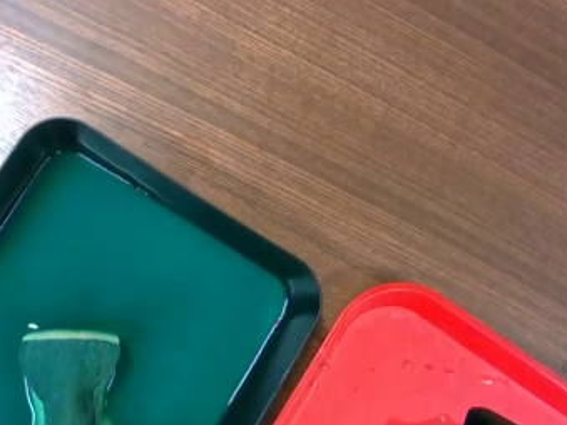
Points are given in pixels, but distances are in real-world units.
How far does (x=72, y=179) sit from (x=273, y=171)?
12.6cm

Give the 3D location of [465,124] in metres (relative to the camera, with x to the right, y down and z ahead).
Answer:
(0.122, -0.059, 0.402)

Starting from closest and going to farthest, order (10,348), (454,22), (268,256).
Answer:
1. (10,348)
2. (268,256)
3. (454,22)

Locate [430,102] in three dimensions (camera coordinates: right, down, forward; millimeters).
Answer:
(98, -74, 397)

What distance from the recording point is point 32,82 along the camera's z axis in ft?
1.051

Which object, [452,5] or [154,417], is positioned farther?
[452,5]

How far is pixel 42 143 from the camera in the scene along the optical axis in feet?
0.992

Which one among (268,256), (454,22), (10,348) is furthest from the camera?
(454,22)

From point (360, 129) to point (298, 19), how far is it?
85 mm

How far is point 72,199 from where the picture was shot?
311 mm

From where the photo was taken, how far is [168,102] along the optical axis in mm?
344

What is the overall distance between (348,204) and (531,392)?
0.558 ft

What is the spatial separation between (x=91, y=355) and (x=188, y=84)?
0.179 meters

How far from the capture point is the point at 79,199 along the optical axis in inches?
12.28

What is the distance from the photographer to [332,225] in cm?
36.1

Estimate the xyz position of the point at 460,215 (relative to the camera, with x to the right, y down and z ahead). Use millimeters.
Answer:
(116, 3, 389)

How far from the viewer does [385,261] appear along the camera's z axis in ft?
1.206

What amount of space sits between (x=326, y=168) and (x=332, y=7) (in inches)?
4.42

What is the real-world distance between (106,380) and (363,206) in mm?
196

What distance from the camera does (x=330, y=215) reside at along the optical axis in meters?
0.362

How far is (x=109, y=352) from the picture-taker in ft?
0.958

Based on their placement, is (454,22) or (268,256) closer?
(268,256)

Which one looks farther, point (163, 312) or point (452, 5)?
point (452, 5)
